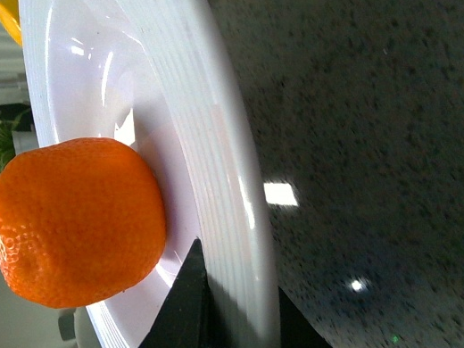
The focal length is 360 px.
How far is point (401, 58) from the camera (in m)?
0.12
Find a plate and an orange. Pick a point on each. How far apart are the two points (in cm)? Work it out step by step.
Plate: at (128, 65), depth ≈ 15.5 cm
Orange: at (75, 206), depth ≈ 13.1 cm
Offset in the image plane ≈ 6.1 cm
Depth offset = 15.5 - 13.1 = 2.4 cm
Total distance = √(offset in the image plane² + depth offset²) = √(6.1² + 2.4²) = 6.6 cm
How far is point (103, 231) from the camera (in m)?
0.13
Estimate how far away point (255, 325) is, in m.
0.07
